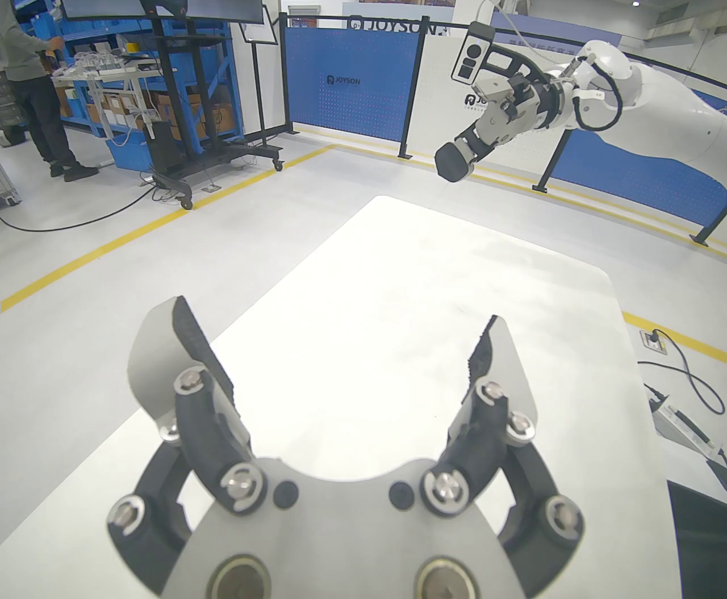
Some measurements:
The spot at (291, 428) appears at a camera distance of 12 inches.
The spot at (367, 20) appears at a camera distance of 95 inches.
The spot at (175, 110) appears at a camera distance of 73 inches.
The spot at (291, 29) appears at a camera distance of 106 inches.
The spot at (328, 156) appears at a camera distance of 114 inches.
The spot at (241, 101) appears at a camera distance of 107 inches.
